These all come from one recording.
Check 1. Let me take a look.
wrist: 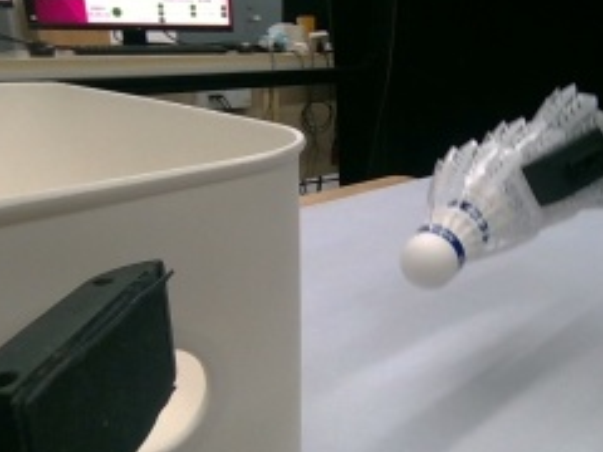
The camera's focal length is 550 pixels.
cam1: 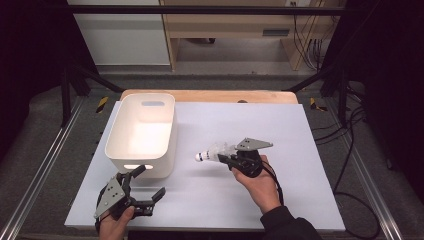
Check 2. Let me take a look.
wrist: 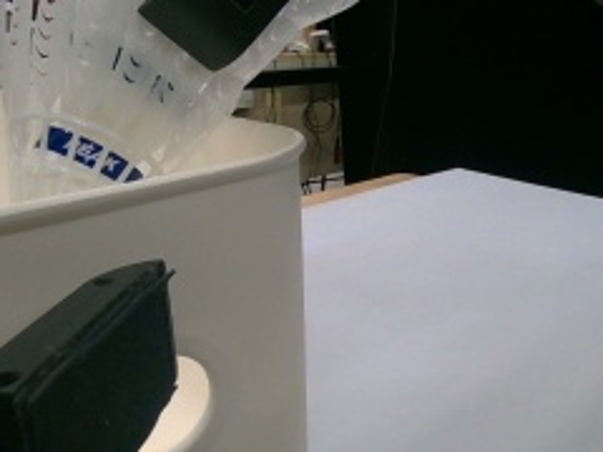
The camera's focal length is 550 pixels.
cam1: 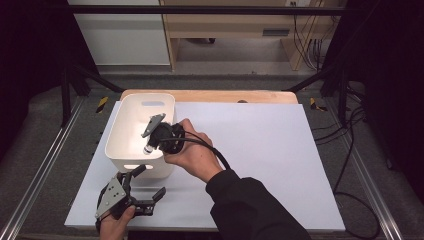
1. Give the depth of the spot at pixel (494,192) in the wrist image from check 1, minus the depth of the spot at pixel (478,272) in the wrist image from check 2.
-159 millimetres
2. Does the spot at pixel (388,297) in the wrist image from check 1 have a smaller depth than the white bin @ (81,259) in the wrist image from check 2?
no
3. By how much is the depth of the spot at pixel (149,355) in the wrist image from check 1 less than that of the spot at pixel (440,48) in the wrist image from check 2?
1340 millimetres
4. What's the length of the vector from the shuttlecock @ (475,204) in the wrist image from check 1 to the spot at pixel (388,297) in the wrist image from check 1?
147 millimetres
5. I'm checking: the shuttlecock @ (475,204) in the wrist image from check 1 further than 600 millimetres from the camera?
no
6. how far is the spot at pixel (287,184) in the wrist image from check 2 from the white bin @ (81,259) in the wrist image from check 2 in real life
49 millimetres
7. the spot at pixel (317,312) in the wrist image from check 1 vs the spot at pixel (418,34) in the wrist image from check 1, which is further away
the spot at pixel (418,34) in the wrist image from check 1
